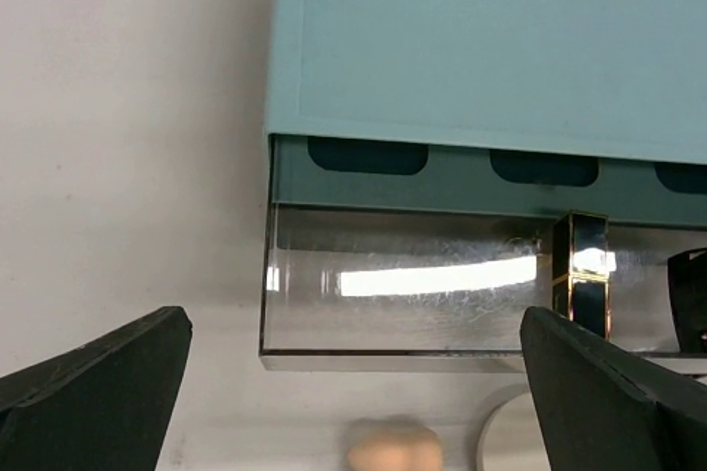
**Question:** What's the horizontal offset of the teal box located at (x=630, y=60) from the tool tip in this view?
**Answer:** 0.13 m to the right.

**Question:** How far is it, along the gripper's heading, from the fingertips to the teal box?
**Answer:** 0.18 m in the pointing direction.

